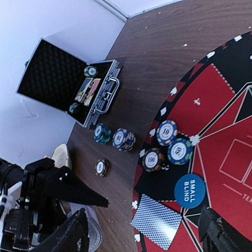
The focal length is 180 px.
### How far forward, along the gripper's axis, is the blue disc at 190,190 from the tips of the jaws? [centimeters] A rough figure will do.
11

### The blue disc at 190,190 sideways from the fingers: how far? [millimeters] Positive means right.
64

